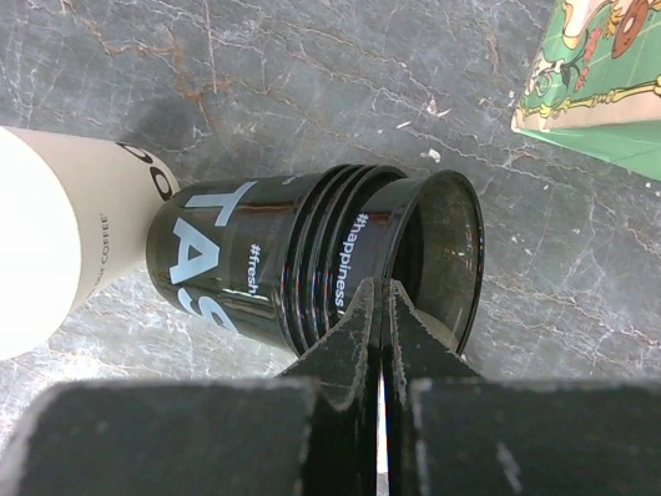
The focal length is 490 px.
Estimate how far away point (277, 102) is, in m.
0.262
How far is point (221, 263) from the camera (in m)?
0.189
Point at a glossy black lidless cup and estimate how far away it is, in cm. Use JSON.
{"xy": [265, 258], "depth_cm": 17.7}
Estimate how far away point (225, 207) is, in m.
0.196
